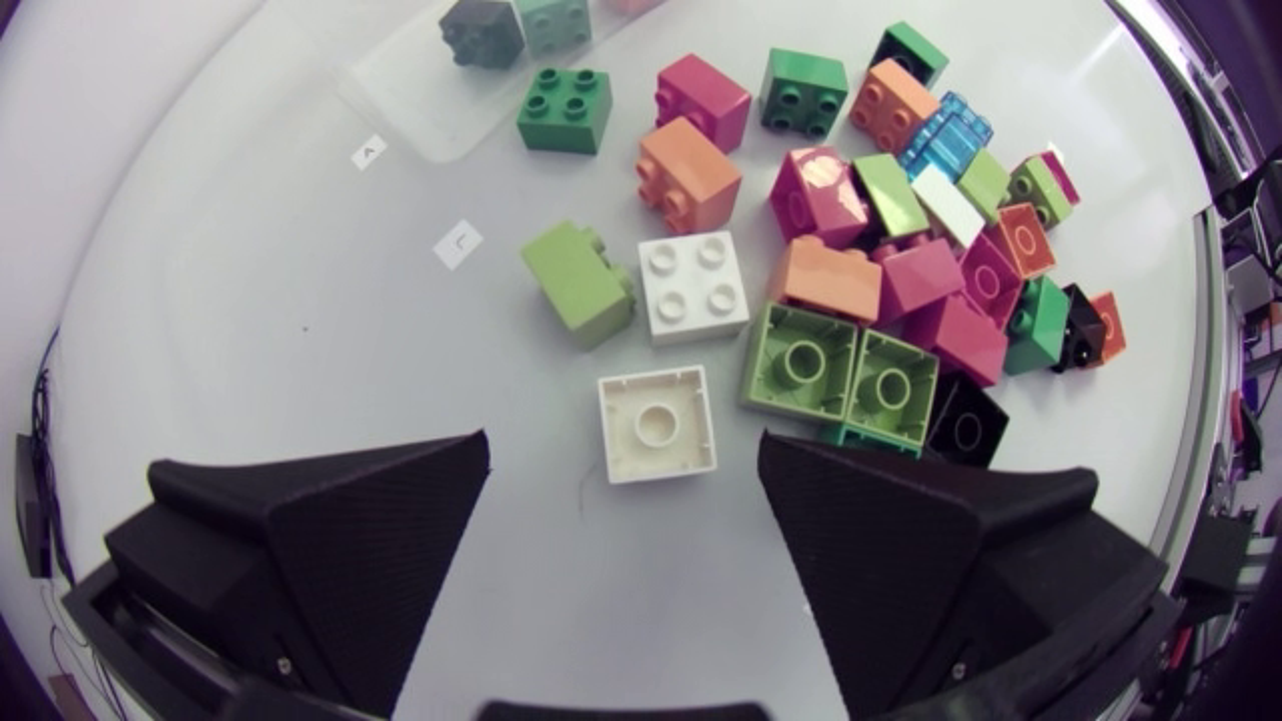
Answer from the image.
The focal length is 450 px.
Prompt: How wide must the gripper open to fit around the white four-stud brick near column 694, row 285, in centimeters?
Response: ~3 cm

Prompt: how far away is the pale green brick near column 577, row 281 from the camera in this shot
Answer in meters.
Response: ~0.13 m

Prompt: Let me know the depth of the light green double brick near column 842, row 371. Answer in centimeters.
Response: ~13 cm

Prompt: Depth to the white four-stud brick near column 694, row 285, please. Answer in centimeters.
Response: ~14 cm

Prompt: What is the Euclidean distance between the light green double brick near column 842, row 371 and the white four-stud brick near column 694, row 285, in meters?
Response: ~0.05 m

